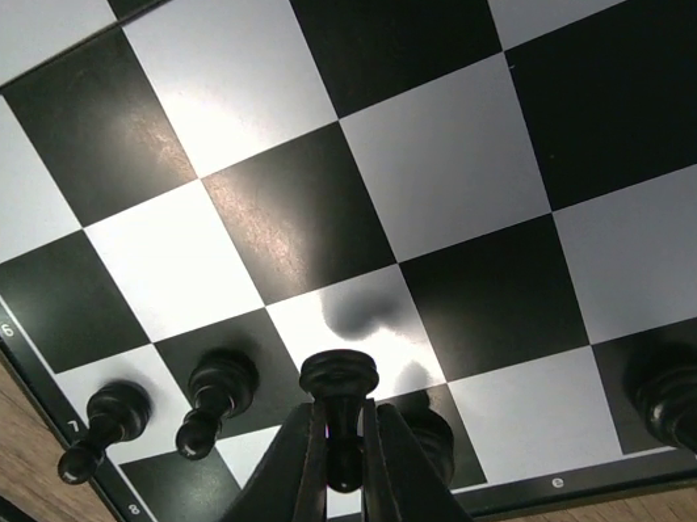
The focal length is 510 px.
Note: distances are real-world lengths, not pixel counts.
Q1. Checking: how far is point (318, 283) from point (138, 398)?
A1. The distance separating point (318, 283) and point (138, 398) is roughly 2.3 inches.

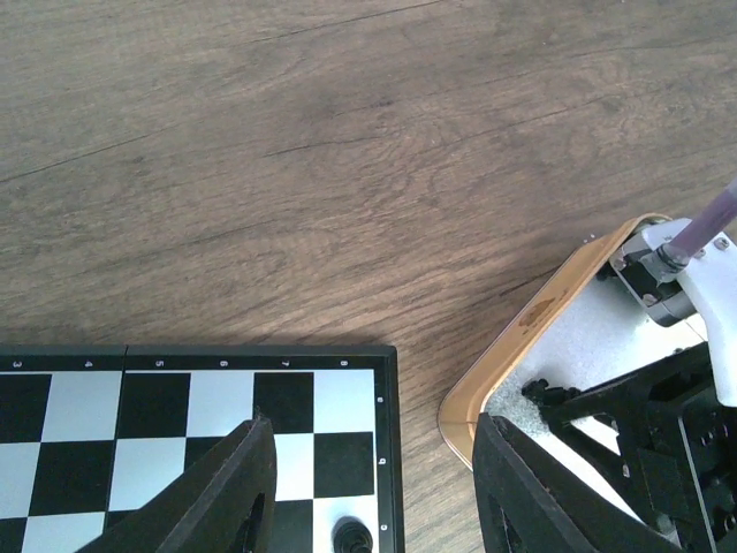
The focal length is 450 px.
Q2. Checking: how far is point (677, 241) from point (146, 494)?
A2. The distance separating point (677, 241) and point (146, 494) is roughly 10.2 inches.

